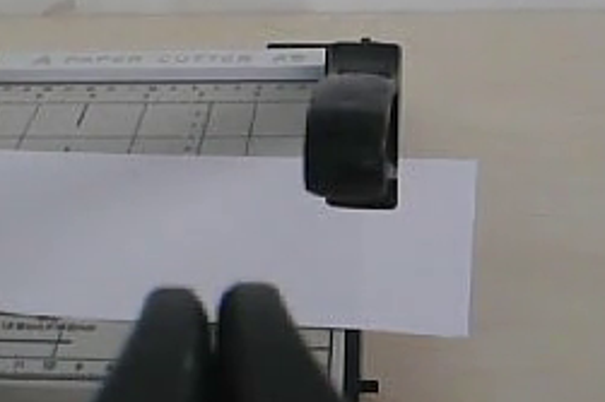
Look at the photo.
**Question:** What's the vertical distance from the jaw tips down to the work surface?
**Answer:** 21.3 centimeters

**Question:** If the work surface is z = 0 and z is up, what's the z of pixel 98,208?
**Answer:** 4.0 centimeters

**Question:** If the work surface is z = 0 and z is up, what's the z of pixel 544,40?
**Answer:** 0.0 centimeters

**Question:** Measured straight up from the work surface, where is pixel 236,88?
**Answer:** 4.1 centimeters

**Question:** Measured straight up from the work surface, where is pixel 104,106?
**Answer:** 4.0 centimeters

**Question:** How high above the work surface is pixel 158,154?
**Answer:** 4.0 centimeters

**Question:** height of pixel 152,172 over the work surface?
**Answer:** 3.9 centimeters

